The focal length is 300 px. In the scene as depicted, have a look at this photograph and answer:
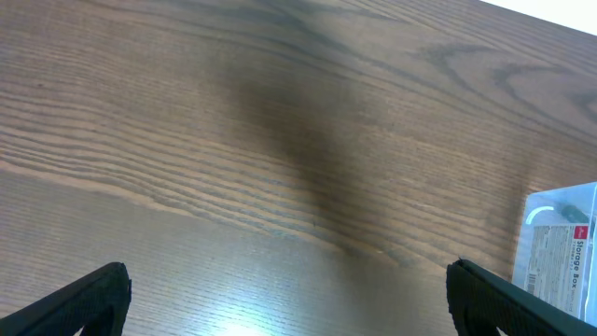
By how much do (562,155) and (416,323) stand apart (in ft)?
0.905

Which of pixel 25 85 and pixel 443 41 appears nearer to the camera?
pixel 25 85

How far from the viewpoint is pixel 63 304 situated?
65 mm

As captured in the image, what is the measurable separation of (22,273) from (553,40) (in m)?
0.665

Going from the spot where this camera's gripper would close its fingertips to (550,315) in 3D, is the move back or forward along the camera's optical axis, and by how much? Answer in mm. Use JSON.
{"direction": "back", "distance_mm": 36}

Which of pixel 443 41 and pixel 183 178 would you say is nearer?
pixel 183 178

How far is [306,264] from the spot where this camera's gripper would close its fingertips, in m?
0.226

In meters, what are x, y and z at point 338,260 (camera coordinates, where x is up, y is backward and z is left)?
(-0.096, -0.316, -0.039)

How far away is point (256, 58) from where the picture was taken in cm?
34.5

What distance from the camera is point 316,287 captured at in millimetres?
309

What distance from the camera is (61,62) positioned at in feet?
1.044

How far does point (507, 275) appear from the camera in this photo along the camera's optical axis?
33.5 cm

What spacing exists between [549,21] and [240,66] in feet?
1.366

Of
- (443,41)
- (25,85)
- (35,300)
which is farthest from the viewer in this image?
(443,41)

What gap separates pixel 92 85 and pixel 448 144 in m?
0.400

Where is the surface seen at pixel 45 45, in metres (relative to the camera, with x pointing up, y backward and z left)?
(0.132, -0.320, 0.272)

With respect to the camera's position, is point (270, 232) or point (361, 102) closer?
point (270, 232)

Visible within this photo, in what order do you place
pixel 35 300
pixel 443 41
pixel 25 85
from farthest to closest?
pixel 443 41
pixel 25 85
pixel 35 300

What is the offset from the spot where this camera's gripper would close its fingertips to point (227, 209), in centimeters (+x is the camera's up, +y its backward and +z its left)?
(-0.8, -21.7, 7.5)

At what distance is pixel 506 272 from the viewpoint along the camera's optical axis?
0.336 meters

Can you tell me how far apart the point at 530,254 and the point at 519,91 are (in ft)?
0.656

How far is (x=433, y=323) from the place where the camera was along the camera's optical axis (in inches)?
12.47

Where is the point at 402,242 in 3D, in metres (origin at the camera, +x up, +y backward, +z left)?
(-0.080, -0.328, -0.110)

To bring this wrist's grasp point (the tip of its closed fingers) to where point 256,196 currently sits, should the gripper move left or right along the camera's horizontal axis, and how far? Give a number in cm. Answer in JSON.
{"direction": "left", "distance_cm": 4.6}

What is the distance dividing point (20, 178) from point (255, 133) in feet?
0.767

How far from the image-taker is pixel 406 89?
1.182 ft

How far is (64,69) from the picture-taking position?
12.50 inches
